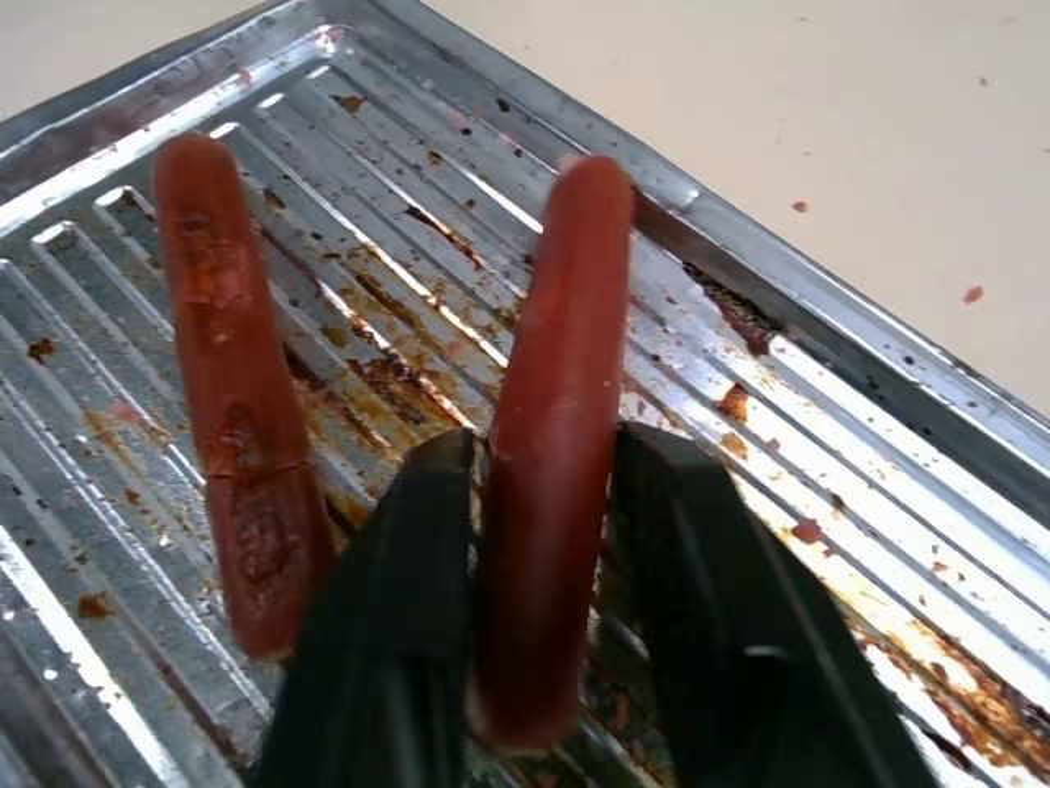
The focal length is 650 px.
Query: Let's figure out how wide the gripped sausage at x=542, y=445 is.
A. 1.5 in
B. 0.7 in
C. 0.3 in
D. 3.1 in
Result: B
Query: I'd like the real length of the gripped sausage at x=542, y=445, please.
A. 6.4 in
B. 3.6 in
Result: B
